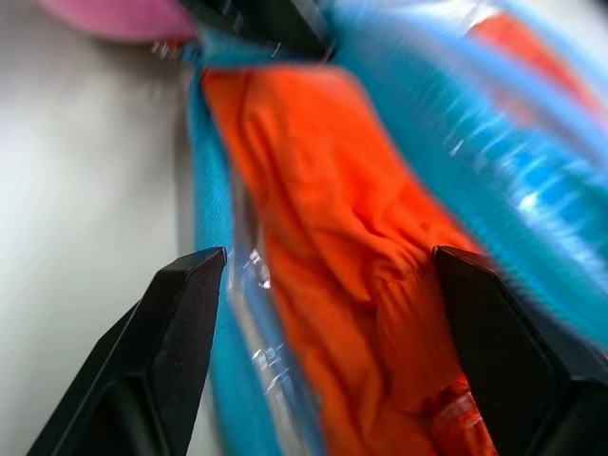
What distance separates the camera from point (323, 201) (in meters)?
0.099

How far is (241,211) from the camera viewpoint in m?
0.118

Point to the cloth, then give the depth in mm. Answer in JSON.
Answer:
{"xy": [351, 237], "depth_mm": 96}

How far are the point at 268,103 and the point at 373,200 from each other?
1.72 inches

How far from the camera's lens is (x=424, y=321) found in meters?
0.090

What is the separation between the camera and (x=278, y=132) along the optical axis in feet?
0.356

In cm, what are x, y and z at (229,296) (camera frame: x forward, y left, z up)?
(10.8, 2.0, -2.0)

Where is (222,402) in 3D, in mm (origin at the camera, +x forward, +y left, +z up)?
(98, 20, -46)

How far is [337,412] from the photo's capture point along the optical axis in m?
0.089

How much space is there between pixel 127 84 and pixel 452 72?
135mm

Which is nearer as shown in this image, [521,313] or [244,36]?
[521,313]

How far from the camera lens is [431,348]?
87 mm

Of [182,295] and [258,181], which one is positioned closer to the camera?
[182,295]

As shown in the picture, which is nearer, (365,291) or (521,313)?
(521,313)

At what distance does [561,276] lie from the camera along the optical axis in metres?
0.074

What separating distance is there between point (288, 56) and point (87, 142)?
3.61 inches

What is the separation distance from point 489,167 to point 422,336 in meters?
0.042

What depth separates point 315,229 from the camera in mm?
99
